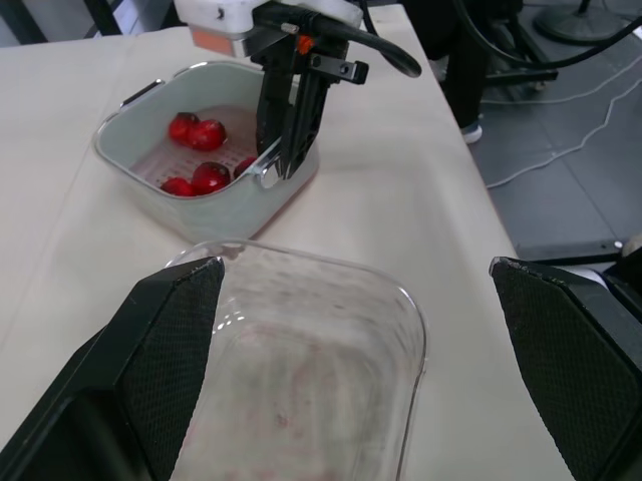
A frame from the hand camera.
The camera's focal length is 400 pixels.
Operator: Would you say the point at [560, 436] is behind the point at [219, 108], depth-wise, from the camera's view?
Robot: No
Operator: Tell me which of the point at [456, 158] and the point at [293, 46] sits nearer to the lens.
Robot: The point at [293, 46]
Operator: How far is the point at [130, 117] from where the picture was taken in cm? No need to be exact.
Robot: 35 cm
